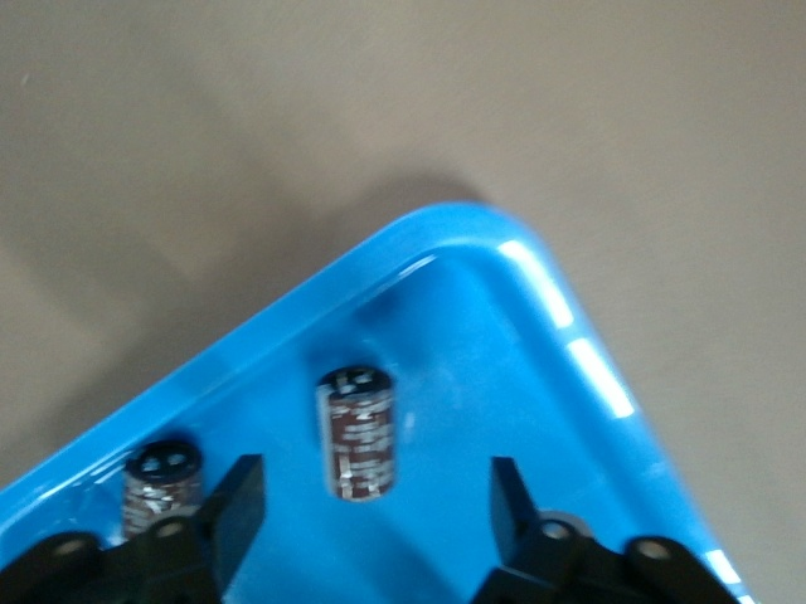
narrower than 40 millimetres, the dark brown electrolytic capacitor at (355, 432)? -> yes
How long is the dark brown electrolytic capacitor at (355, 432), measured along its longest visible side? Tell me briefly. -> In real life, the dark brown electrolytic capacitor at (355, 432) is about 54 millimetres long.
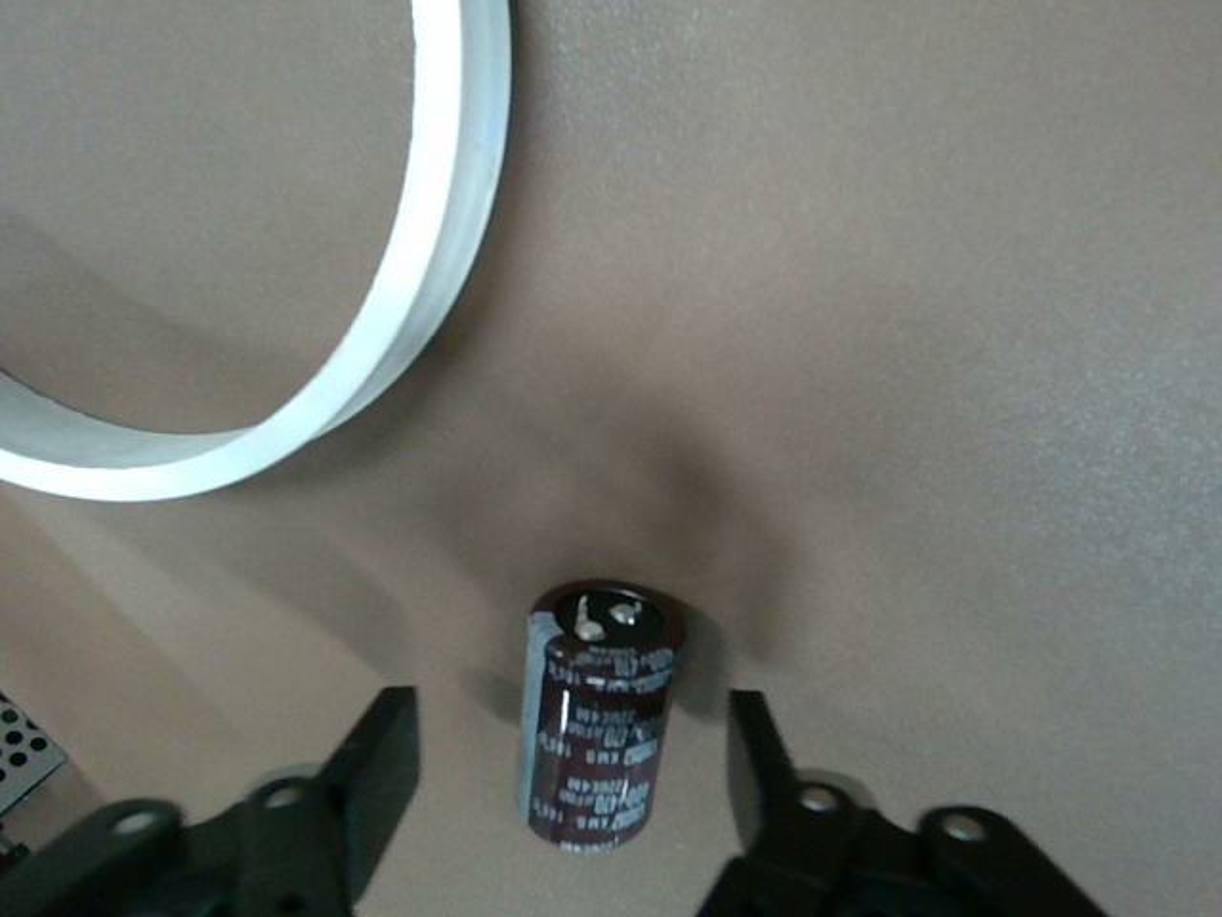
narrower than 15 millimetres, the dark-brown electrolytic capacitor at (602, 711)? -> no
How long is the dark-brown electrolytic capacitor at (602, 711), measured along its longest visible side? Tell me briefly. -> In real life, the dark-brown electrolytic capacitor at (602, 711) is about 53 millimetres long.
